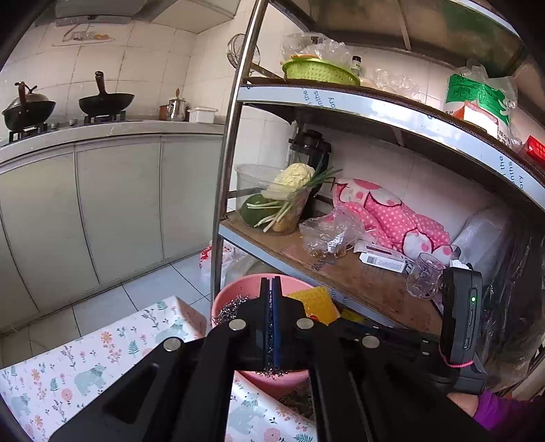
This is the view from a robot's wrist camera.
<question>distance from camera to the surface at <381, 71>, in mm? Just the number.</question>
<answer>513</answer>
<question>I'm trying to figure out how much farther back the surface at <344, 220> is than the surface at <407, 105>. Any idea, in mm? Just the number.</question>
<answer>195</answer>
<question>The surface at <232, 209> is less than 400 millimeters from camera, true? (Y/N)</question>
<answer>N</answer>
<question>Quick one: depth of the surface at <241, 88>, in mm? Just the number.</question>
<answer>446</answer>
